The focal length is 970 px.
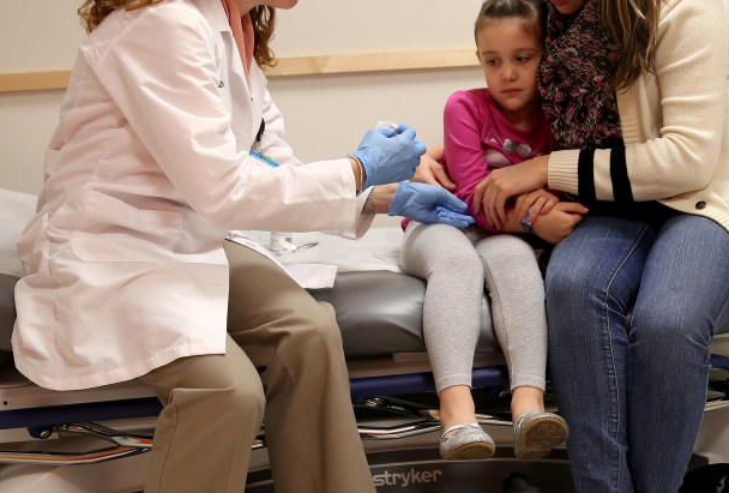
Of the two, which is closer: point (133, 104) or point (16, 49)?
point (133, 104)

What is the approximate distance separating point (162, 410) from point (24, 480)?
0.98 feet

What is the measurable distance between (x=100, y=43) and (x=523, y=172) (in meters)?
0.72

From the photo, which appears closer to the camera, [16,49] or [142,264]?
[142,264]

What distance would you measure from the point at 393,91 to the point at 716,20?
0.79 meters

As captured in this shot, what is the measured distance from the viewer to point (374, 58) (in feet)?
7.12

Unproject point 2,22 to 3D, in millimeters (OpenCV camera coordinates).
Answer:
(-781, -483, 2152)

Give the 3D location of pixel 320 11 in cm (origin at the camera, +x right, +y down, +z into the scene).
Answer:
(-10, -52, 218)

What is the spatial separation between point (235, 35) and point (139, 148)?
0.87 ft

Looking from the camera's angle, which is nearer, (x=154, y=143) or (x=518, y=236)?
(x=154, y=143)

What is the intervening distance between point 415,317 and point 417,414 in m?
0.19

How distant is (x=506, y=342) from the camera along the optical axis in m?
1.55

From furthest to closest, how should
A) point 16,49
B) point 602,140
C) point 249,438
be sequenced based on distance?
point 16,49 > point 602,140 > point 249,438

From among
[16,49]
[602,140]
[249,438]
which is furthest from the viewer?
[16,49]

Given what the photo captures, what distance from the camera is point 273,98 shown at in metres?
2.21

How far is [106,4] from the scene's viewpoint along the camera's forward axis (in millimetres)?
1524

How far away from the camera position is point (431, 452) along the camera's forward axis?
1706 millimetres

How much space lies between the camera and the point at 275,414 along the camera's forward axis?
151cm

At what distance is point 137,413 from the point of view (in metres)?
1.55

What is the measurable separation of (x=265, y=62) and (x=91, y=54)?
415 millimetres

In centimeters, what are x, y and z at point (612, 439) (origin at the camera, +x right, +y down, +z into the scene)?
(38, 30, 148)

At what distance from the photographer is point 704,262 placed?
1525mm

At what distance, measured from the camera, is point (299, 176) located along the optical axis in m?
1.50
